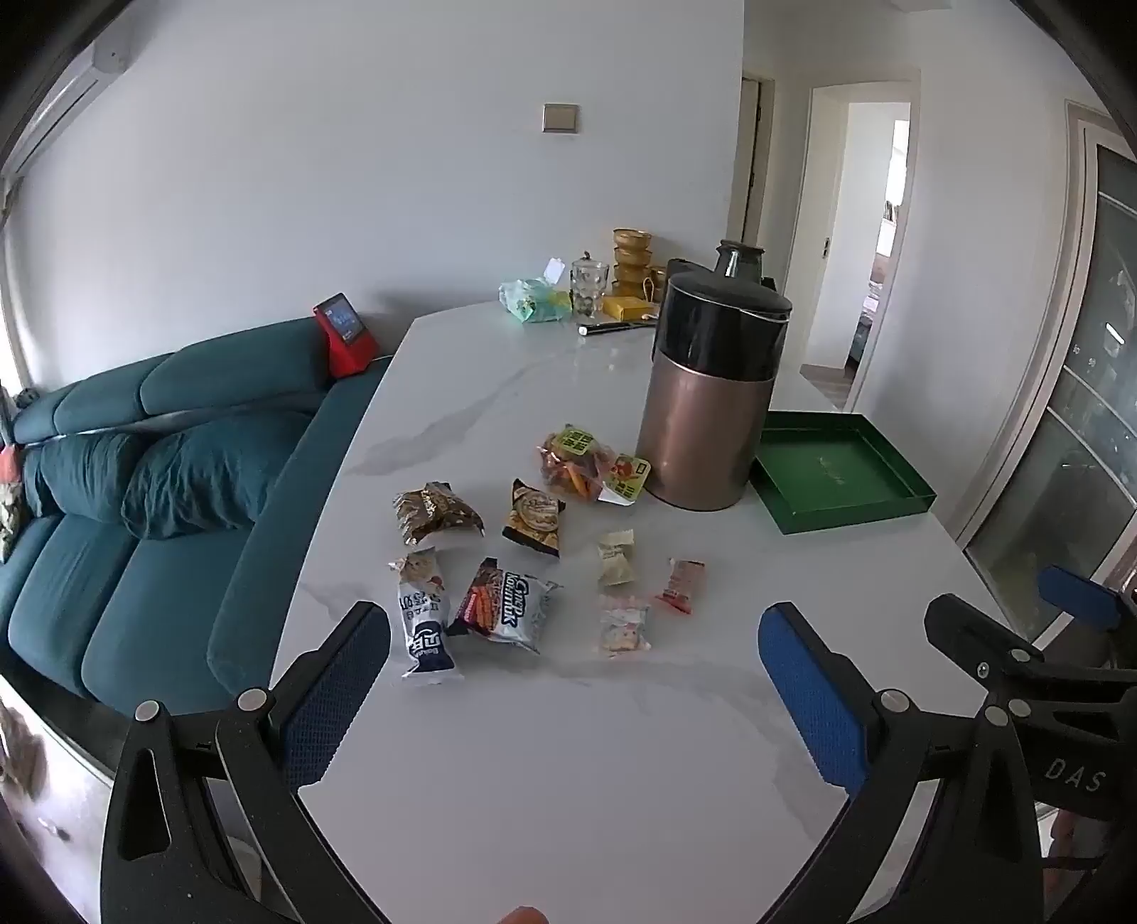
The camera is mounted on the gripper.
<question>If a detector's box for the chocolate biscuit packet at (534, 514) landed squarely on the black lid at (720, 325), is the box displaced to the left or right of where it belongs?</question>
<answer>right</answer>
<question>Cropping steadily from the left border, which object starts losing pixels first: the chocolate biscuit packet at (534, 514) or the black lid?</question>
<answer>the chocolate biscuit packet</answer>
<question>Ranked by vertical place in the image, with rank 1 nearest the top edge, which of the chocolate biscuit packet at (534, 514) or the black lid has the higher-numbered rank?</question>
<answer>the chocolate biscuit packet</answer>
